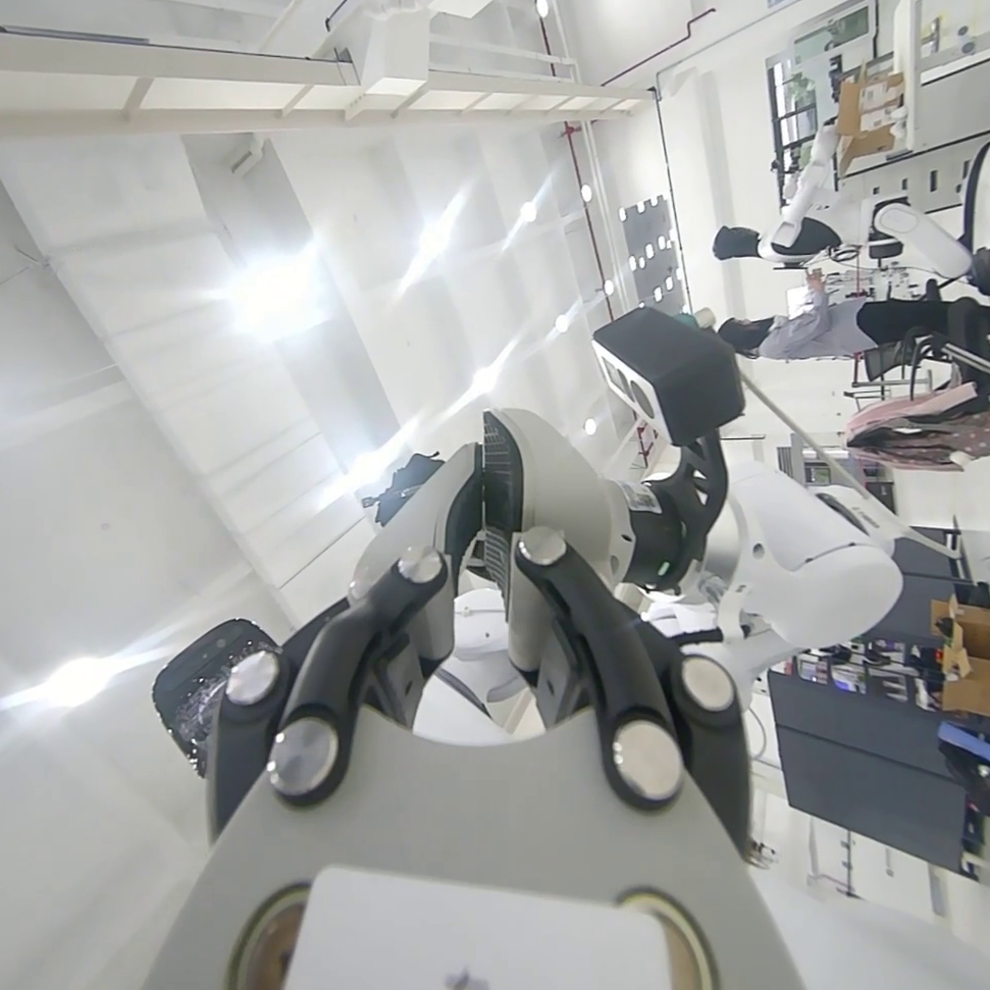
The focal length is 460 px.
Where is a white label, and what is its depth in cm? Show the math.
Position in the image: (377, 939)
Edge pixels: (299, 937), (664, 937)
Apparent size = 664 − 299 = 365 px
Physical size ≈ 3.9 cm
Distance = focal length × physical size / apparent size = 460 × 3.9 / 365 = 4.9 cm
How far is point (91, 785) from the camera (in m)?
2.656
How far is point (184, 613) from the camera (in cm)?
301.5
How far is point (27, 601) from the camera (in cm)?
240.4
